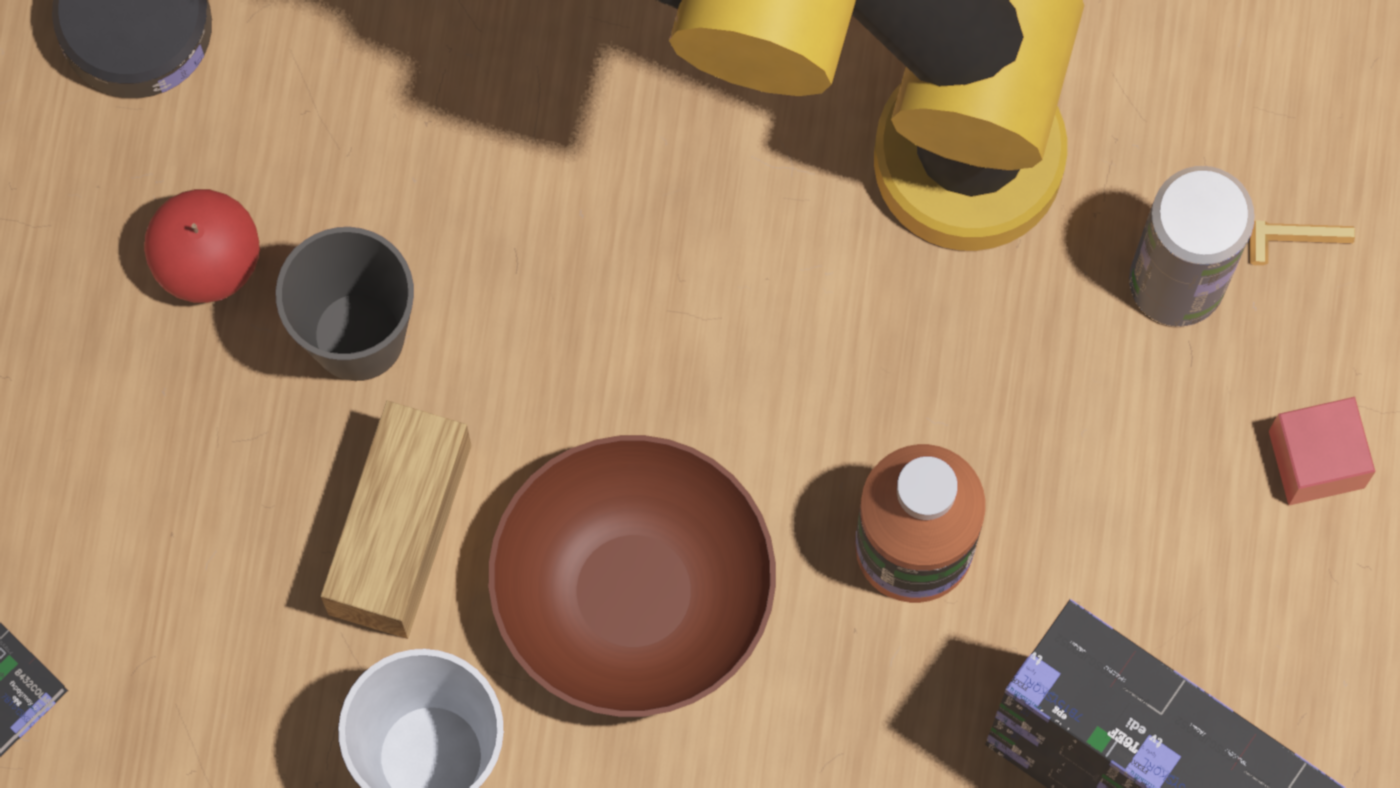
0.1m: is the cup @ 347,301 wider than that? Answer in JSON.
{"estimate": false}
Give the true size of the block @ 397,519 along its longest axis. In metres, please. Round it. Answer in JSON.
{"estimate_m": 0.1}
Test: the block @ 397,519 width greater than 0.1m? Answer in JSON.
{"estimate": false}
